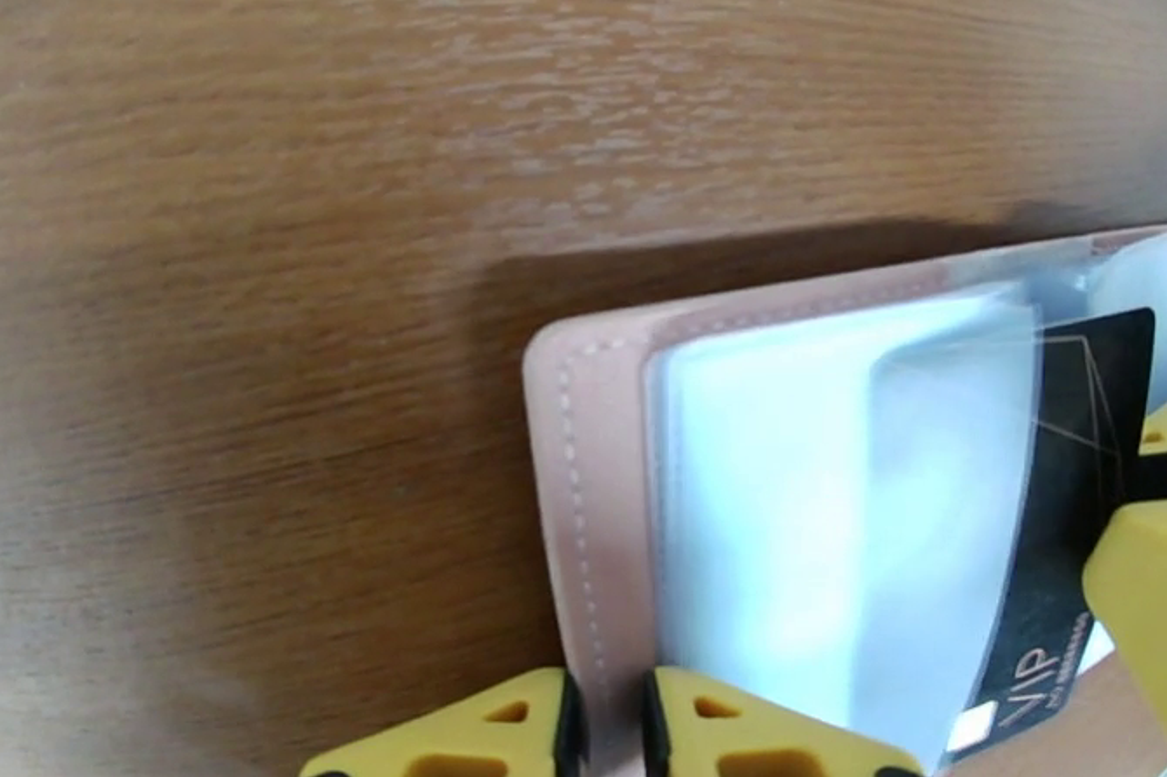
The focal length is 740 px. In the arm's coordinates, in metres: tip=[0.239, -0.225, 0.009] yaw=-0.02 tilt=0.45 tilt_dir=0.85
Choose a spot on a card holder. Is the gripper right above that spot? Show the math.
Card holder: pixel (584, 506)
Where the gripper would land: (631, 672)
Offset right in the image ≈ -0.008 m
Offset up in the image ≈ 0.030 m
Image right, in the arm's axes = (cos(yaw), sin(yaw)) = (cos(-0.02), sin(-0.02)) = (1.000, -0.020)
Image up, in the arm's axes = (-sin(yaw), cos(yaw)) = (0.020, 1.000)
Move = offset right · image right + offset up · image up = -0.008 · (1.000, -0.020) + 0.030 · (0.020, 1.000) = (-0.007, 0.030) m
Goal = tip + move = (0.239, -0.225) + (-0.007, 0.030) = (0.232, -0.195) m
Distance to move = √((-0.007)² + 0.030²) = 0.031 m
Lined up (within 0.02 m)? 0.031 ≥ 0.02, so no
